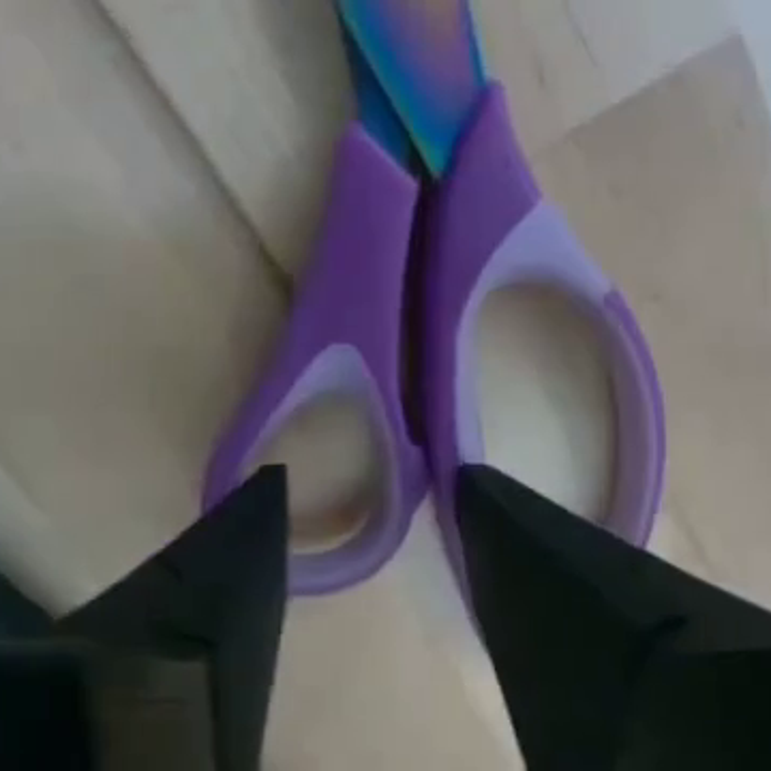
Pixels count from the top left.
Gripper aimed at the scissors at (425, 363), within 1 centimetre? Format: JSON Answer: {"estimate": false}
